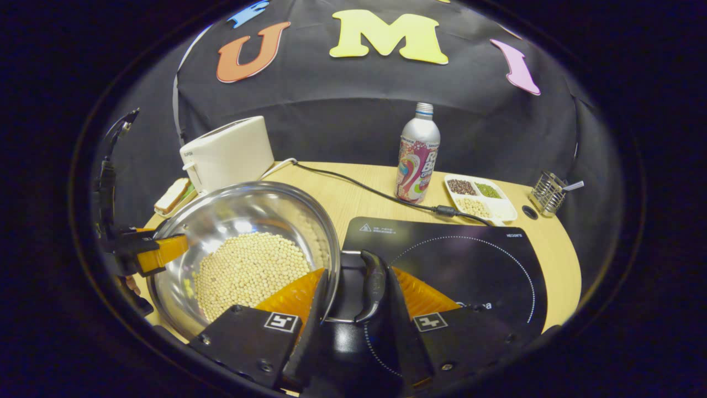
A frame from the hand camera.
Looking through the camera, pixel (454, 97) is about 37.9 centimeters away.
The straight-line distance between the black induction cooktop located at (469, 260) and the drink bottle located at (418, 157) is 19.1 centimeters.
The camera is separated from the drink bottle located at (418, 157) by 26.9 centimeters.
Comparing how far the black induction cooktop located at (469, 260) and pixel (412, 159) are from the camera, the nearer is the black induction cooktop located at (469, 260).
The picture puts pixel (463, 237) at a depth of 19.4 centimeters.
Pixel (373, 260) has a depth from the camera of 14.2 centimeters.
